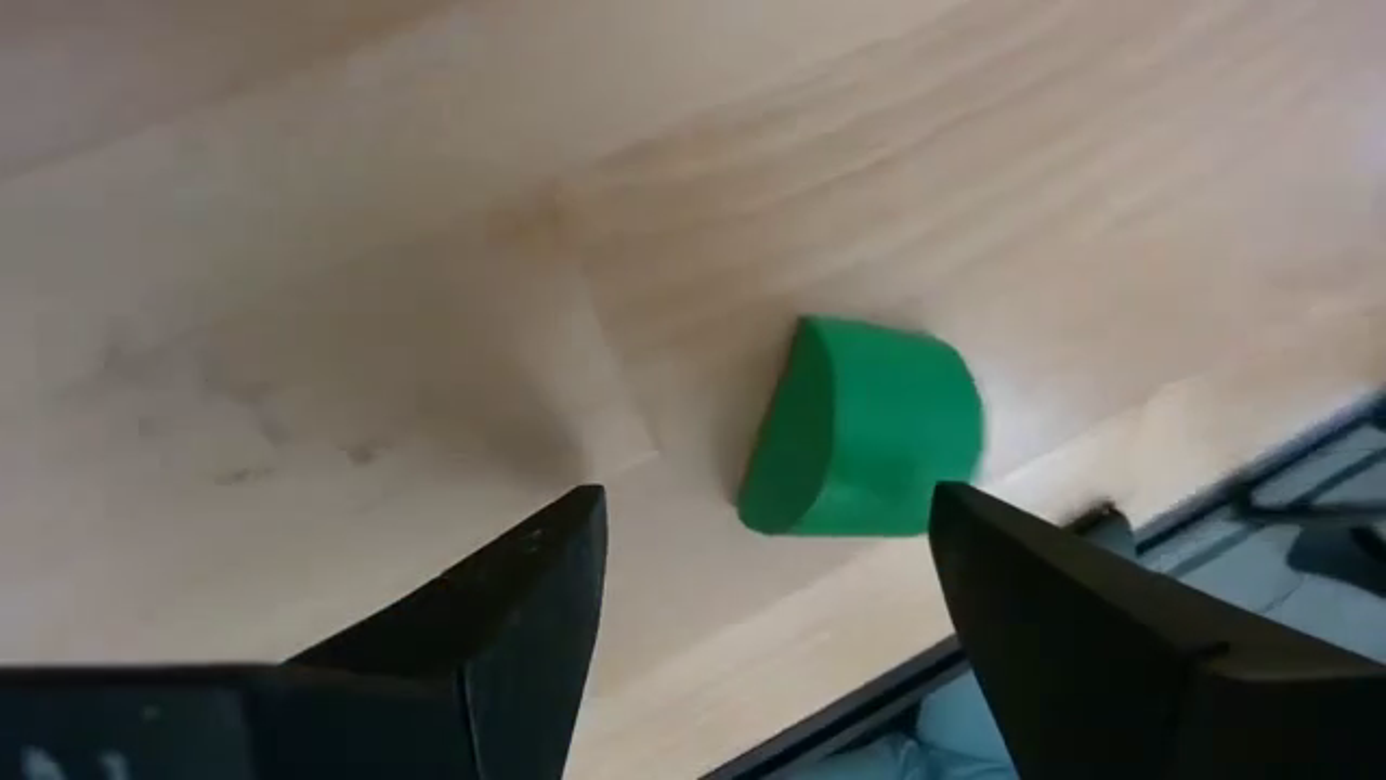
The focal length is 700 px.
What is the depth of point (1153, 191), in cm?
12.9
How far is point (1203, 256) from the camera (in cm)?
14.3
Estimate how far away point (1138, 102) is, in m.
0.118
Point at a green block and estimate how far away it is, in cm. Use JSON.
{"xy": [873, 419], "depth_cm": 10.8}
